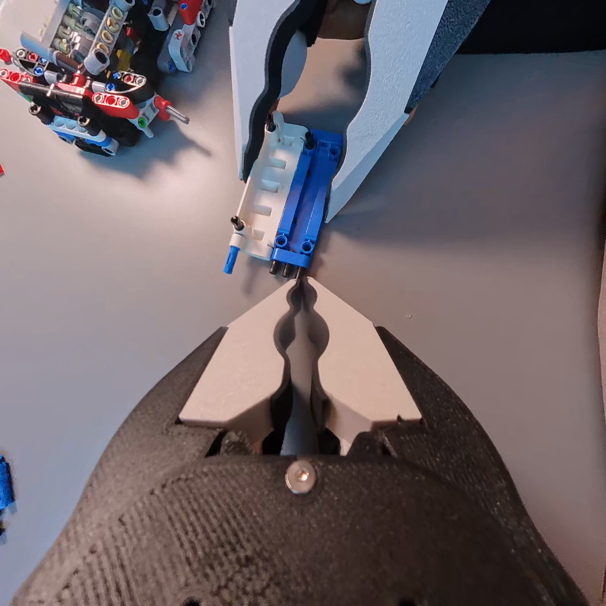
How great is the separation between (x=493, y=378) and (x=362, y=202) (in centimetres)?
12.8

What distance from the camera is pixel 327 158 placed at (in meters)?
0.159

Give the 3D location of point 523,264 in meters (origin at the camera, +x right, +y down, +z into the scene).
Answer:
(0.131, -0.023, 0.151)

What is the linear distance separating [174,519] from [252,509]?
0.013 metres

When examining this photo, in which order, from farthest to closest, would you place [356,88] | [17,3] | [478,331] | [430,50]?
[17,3], [356,88], [478,331], [430,50]

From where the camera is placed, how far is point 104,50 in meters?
0.144

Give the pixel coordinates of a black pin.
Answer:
[299, 271]

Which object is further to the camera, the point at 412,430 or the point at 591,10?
the point at 591,10

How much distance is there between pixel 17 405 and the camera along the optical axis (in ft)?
0.510

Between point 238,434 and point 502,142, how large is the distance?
219 millimetres

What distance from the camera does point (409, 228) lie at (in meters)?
0.157

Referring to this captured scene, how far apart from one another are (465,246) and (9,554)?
0.318 meters

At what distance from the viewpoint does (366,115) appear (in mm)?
115

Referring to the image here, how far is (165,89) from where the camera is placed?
0.178 meters

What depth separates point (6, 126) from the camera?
18.1 centimetres

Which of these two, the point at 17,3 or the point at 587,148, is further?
the point at 17,3

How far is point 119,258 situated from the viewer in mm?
165

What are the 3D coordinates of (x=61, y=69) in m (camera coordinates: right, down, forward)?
(-0.149, -0.144, 0.157)
